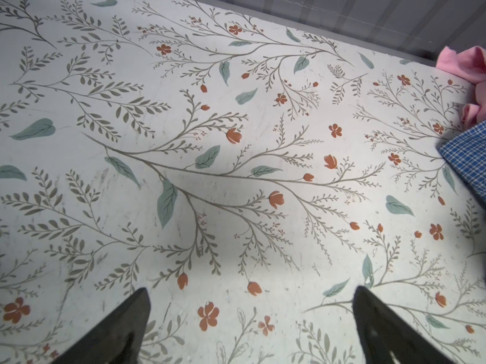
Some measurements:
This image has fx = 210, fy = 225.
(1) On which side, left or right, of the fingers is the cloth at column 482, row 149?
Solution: right
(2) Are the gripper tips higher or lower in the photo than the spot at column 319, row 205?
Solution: lower
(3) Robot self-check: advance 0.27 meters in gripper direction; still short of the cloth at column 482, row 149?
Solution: no
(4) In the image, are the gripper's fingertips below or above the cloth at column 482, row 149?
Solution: below
